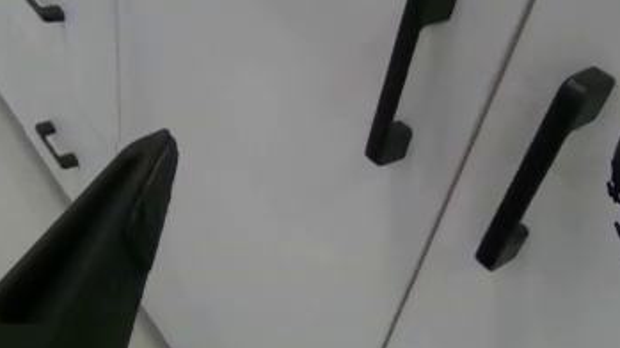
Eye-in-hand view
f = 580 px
[request] Quick one: depth of the spot at [276, 6]?
[reply] ~14.1 inches
[request] Quick one: depth of the spot at [105, 71]?
[reply] ~25.2 inches
[request] Quick one: depth of the spot at [341, 71]?
[reply] ~12.8 inches
[request] Quick one: depth of the spot at [141, 89]?
[reply] ~23.3 inches
[request] Quick one: depth of the spot at [198, 11]?
[reply] ~17.4 inches
